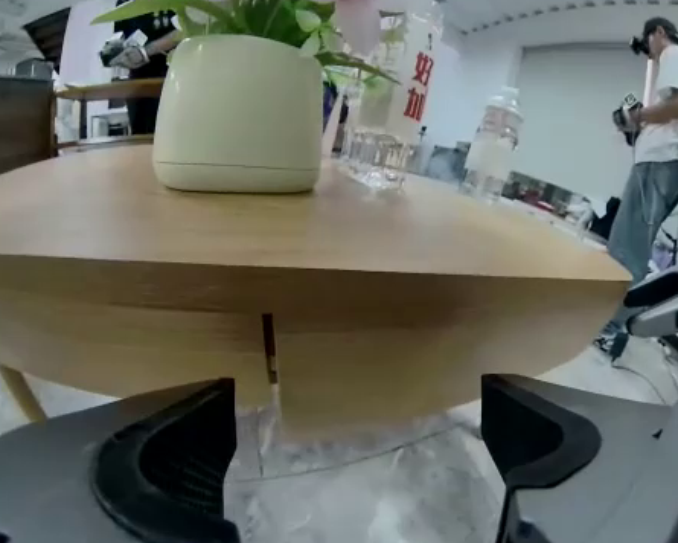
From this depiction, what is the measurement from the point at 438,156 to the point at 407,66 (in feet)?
10.31

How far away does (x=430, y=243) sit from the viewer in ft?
0.30

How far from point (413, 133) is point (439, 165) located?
3.06 meters

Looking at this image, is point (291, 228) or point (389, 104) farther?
point (389, 104)

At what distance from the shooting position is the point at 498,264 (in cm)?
8.4

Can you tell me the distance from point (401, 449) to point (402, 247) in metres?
0.48

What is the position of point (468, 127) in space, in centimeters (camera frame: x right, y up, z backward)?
(182.9, 208.3, -267.5)

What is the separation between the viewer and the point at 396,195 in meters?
0.18

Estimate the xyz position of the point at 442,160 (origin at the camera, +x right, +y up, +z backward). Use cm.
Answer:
(131.7, 143.1, -261.2)

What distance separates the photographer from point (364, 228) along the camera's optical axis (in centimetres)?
9.2

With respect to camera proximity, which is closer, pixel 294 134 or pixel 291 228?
pixel 291 228

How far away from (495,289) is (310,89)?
0.12 meters

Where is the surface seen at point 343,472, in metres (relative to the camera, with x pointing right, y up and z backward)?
(0.001, -0.360, -0.339)

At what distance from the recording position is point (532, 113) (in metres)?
1.87

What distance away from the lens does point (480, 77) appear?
2.29 m

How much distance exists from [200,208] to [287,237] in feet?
0.15

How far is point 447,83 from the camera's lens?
2.89m

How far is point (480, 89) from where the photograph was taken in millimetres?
2348

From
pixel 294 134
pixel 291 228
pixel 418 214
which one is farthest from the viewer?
pixel 418 214

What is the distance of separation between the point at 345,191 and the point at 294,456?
445 millimetres

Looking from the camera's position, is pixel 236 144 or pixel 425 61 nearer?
pixel 236 144

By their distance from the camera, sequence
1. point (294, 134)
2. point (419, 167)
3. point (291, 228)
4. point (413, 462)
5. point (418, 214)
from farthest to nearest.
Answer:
1. point (419, 167)
2. point (413, 462)
3. point (418, 214)
4. point (294, 134)
5. point (291, 228)

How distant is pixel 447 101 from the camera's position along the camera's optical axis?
9.712 ft
